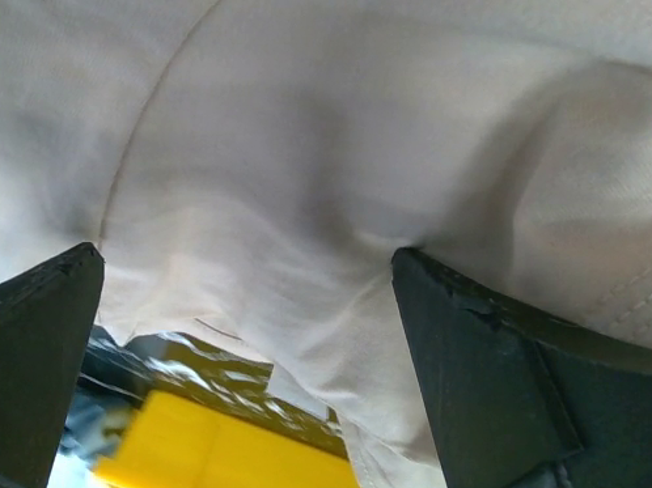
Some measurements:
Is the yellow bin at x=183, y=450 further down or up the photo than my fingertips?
down

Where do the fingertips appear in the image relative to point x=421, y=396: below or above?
above

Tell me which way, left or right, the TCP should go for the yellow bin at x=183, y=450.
left

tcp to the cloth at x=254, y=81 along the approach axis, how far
0.4 in

